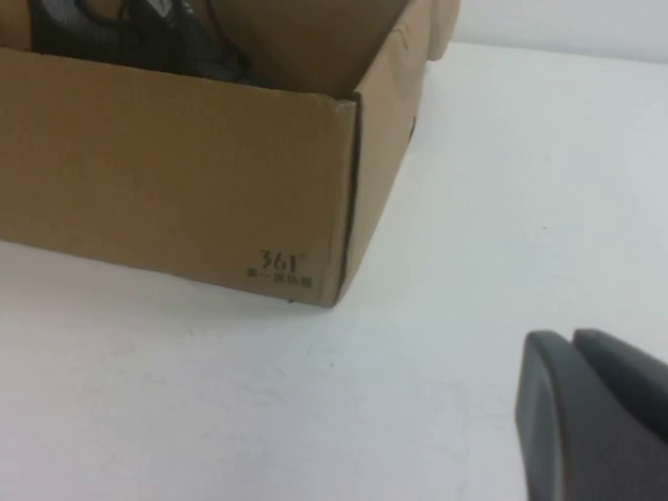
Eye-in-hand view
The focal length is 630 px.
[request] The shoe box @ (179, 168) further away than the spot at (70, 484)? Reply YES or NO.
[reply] YES
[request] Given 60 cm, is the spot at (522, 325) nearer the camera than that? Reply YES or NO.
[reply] YES
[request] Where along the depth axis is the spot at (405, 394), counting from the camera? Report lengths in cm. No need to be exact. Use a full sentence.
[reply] Looking through the camera, the spot at (405, 394) is about 30 cm away.
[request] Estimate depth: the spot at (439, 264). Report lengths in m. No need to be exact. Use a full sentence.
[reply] Measured from the camera, the spot at (439, 264) is 0.38 m away.
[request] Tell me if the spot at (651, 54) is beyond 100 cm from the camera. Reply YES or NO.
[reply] NO
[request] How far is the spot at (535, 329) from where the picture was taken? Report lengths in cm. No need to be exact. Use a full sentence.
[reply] From where the picture was taken, the spot at (535, 329) is about 34 cm away.
